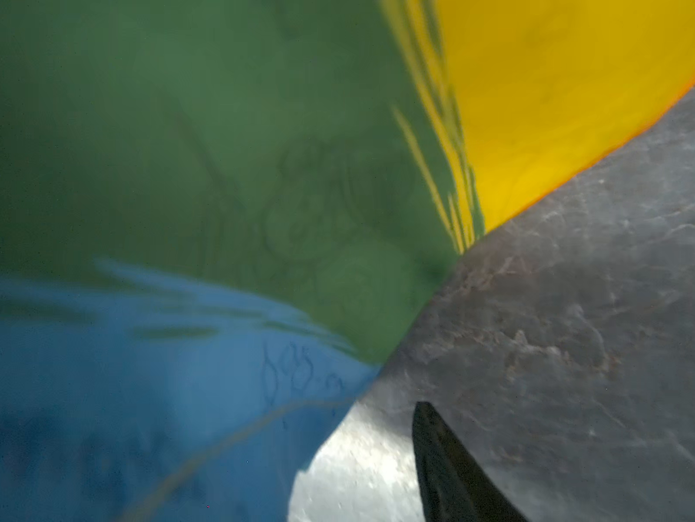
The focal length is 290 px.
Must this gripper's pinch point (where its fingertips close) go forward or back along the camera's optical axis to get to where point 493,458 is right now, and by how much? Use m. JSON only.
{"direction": "forward", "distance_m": 0.040}

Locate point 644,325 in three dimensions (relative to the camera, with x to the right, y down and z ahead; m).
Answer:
(0.123, 0.025, 0.128)

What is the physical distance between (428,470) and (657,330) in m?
0.123

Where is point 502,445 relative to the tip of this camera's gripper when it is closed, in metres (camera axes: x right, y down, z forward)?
(0.074, 0.029, 0.039)

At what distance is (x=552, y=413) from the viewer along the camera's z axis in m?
0.132

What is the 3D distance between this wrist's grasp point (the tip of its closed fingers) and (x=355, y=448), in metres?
0.071

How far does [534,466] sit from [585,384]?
3.9 centimetres

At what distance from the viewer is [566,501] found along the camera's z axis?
0.415 ft

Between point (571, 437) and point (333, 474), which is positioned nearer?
point (571, 437)

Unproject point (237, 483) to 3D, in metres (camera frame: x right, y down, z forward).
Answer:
(-0.027, 0.051, 0.072)

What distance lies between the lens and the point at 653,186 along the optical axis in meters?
0.133

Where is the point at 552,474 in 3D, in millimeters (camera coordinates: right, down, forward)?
(85, 84, 129)

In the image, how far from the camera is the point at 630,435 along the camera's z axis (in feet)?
0.407

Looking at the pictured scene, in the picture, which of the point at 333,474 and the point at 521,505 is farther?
the point at 333,474

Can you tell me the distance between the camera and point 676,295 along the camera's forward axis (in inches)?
4.96

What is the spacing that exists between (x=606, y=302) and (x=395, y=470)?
119mm

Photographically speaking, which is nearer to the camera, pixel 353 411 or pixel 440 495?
pixel 440 495

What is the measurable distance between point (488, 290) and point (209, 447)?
13.0 cm

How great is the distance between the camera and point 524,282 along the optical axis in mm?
141

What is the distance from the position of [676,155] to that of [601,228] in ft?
0.135

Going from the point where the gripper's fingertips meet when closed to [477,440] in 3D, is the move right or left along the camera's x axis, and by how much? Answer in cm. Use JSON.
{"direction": "right", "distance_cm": 6.4}

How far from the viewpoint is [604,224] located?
13.6 cm

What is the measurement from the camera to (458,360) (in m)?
0.145

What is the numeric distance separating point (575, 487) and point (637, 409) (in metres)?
0.039

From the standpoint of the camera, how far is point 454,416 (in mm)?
142
